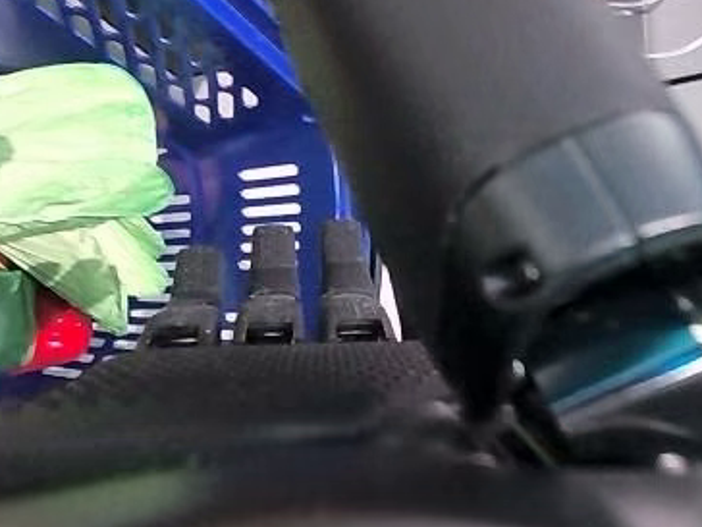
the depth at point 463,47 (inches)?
About 2.2 inches.
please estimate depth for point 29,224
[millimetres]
About 352 millimetres.
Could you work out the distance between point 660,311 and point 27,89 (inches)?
About 15.3 inches.
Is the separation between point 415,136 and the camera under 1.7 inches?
Nope.
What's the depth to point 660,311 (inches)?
About 2.2 inches.
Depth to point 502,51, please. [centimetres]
About 5.4 centimetres.
